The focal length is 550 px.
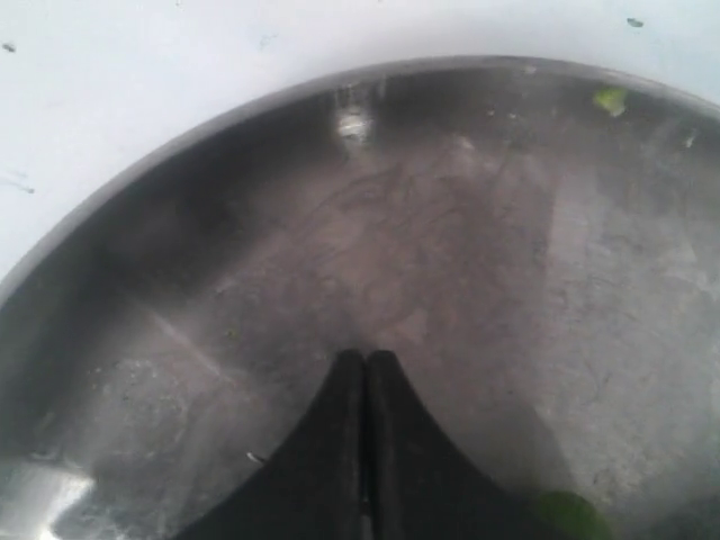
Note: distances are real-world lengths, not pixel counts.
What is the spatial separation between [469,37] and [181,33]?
76mm

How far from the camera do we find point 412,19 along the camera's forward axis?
15.0 cm

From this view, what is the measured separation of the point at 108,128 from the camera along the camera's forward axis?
137 millimetres

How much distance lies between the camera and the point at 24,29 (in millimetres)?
141

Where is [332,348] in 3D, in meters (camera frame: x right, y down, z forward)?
(-0.006, 0.024, 0.126)

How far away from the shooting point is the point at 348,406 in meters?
0.091

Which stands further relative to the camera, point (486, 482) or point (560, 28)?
point (560, 28)

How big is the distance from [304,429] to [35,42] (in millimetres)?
121

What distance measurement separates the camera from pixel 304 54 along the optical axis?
14.5 cm

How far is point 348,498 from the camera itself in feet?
0.220

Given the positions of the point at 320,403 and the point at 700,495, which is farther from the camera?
the point at 700,495

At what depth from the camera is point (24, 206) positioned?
0.429 ft

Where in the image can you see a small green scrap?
(608, 101)

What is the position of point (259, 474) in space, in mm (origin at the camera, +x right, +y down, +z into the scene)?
(-13, 30, 73)

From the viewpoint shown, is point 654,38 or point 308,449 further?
point 654,38

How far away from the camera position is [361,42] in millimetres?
148

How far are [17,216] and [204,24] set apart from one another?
6.6cm
